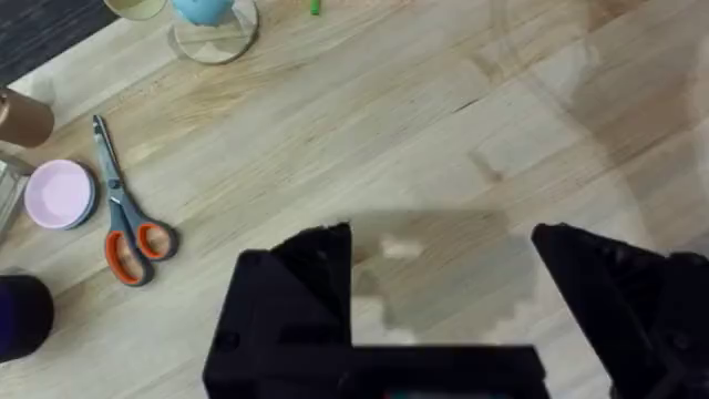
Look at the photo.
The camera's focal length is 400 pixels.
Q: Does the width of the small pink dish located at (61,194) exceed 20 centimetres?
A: No.
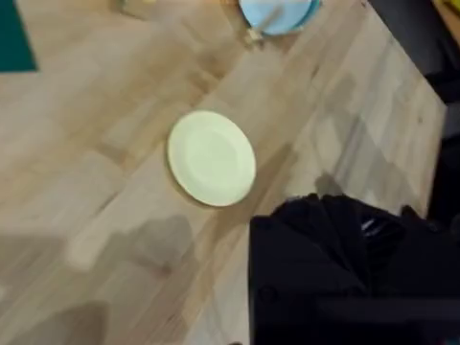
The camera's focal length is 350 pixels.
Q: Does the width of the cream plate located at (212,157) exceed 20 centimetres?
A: No.
